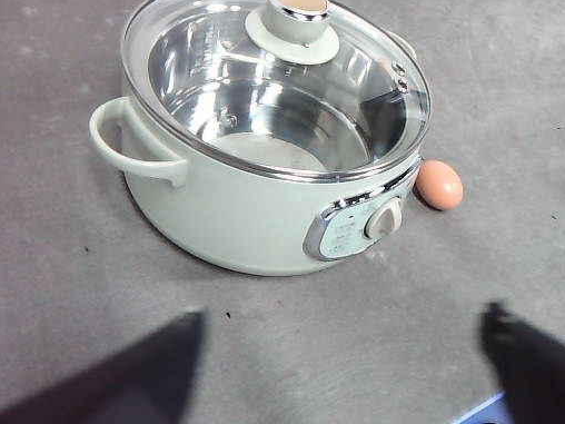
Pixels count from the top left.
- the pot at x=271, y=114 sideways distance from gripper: Left 3 inches.
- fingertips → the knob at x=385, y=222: 10 inches.
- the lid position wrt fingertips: Left 3 inches, up 1 inch, forward 15 inches.
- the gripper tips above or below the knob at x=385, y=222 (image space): Below.
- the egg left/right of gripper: Right.
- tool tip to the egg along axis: 15 inches.
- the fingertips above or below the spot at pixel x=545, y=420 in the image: Above.
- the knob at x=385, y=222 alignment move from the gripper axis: The gripper should go 1 inch right and 3 inches down.
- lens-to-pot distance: 20 inches.
